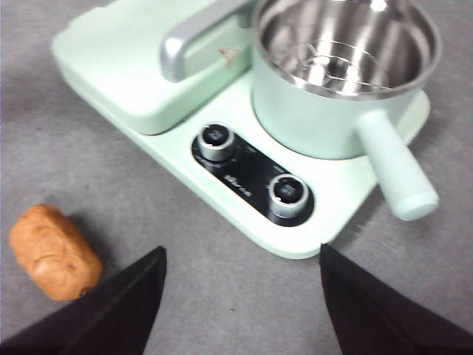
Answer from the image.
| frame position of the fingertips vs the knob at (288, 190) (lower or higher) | Lower. |
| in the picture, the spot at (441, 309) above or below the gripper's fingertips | Below. |
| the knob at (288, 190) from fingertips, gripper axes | Right: 3.9 cm / down: 4.1 cm / forward: 15.5 cm. |
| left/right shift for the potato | Left: 16.1 cm. |
